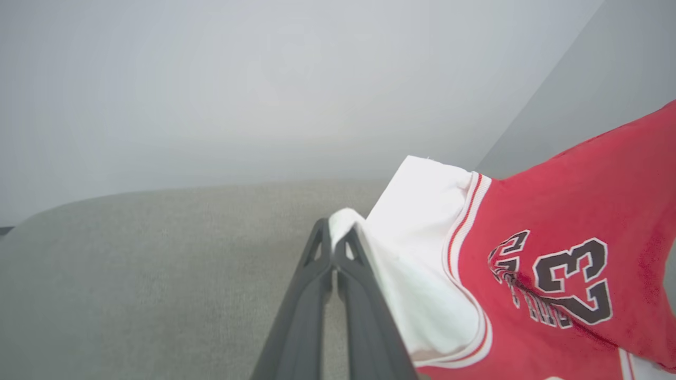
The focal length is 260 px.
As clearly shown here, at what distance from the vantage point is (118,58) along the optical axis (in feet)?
1.16

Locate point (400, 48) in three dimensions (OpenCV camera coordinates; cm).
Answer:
(10.7, -23.1, 44.2)

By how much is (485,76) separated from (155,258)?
24.62 inches

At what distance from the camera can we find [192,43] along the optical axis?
372 millimetres

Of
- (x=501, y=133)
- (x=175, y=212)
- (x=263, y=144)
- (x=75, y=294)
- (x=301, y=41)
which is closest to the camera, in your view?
(x=75, y=294)

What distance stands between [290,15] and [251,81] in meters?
0.12

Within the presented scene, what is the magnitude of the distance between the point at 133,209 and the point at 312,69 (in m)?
0.33

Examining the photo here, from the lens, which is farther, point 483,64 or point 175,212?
point 483,64

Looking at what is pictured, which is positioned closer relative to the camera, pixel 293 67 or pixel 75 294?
pixel 75 294

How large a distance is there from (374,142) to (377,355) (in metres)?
0.57

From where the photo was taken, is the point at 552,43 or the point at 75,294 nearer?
the point at 75,294

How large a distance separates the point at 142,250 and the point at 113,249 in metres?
0.03

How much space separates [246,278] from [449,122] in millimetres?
550

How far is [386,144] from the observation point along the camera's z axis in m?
0.61

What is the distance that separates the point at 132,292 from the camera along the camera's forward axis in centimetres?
23.0

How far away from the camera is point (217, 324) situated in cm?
22.3

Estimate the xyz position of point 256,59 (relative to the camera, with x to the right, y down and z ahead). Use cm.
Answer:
(-13.0, -19.6, 41.0)

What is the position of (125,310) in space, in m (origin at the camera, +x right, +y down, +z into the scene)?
(-0.186, 0.113, 0.219)

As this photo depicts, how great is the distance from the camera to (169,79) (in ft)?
1.30

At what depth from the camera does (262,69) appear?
1.396 feet

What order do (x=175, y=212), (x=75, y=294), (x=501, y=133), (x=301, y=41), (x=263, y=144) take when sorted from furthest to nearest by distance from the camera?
(x=501, y=133)
(x=263, y=144)
(x=301, y=41)
(x=175, y=212)
(x=75, y=294)

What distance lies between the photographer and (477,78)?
522 millimetres

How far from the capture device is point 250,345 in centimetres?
21.6
